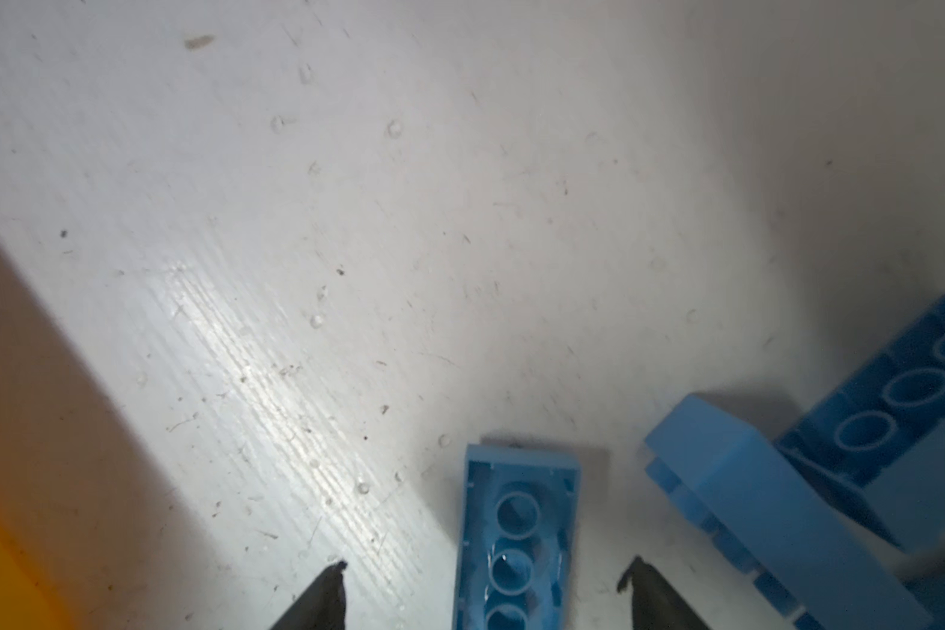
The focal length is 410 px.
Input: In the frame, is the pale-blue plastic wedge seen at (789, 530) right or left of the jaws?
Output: Right
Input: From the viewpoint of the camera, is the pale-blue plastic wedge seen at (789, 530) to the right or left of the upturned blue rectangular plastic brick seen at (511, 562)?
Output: Right
